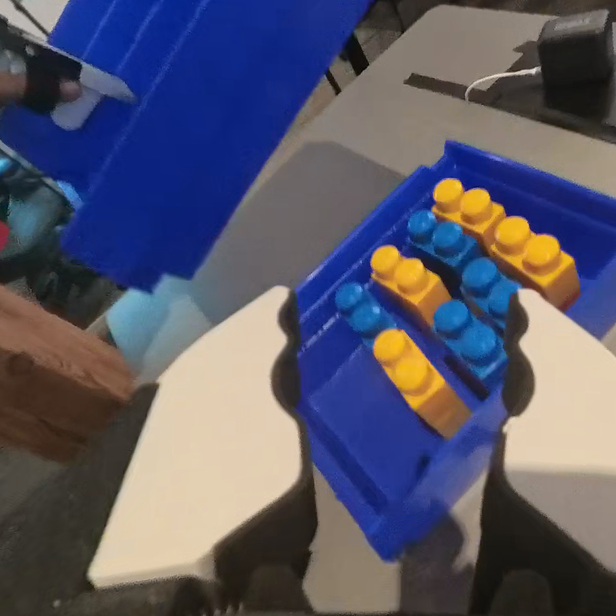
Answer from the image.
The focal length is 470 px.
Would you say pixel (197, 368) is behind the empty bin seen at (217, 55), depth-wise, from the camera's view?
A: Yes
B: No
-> B
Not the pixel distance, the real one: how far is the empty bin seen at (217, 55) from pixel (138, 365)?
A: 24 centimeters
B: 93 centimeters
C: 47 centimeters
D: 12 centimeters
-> C
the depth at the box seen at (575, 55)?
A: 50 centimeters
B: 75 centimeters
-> A
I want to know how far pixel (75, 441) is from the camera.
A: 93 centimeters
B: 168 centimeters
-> A
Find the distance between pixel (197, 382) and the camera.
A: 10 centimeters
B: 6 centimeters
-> A
